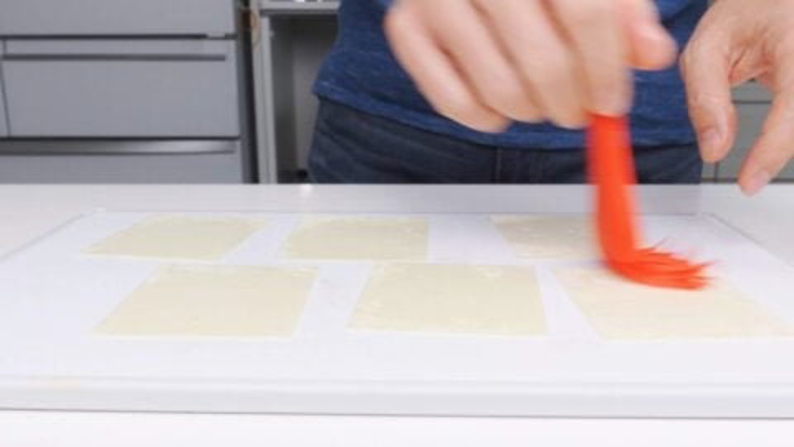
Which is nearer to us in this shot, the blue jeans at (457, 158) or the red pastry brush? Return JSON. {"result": "red pastry brush"}
